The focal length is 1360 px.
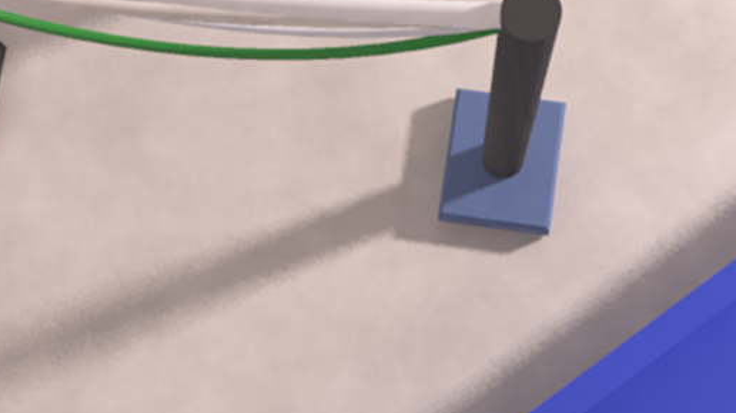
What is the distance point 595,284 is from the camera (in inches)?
26.34

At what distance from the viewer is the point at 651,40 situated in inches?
27.26

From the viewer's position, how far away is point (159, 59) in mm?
704

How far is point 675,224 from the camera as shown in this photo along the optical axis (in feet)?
2.208

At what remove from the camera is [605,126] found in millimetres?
685

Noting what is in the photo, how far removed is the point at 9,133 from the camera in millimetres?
700

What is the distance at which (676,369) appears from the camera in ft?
2.151

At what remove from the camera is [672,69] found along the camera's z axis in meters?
0.689

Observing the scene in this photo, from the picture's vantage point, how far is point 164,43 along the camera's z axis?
22.38 inches
